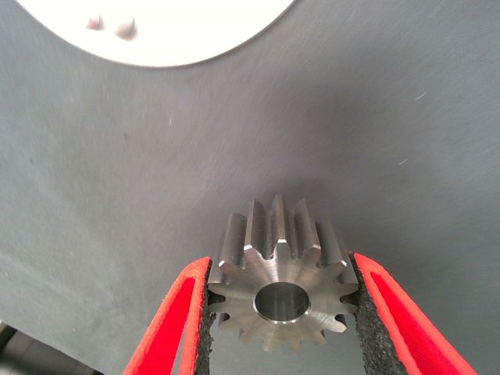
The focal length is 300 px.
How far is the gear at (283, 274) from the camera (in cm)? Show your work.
Real size ≈ 4.2 cm
Edges: (283, 199), (283, 341)
Apparent size = 341 - 199 = 142 px
Depth = focal length · real size / apparent size = 300 · 4.2 / 142 = 8.9 cm
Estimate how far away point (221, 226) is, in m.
0.140
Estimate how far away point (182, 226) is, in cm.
14.2
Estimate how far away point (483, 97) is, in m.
0.106
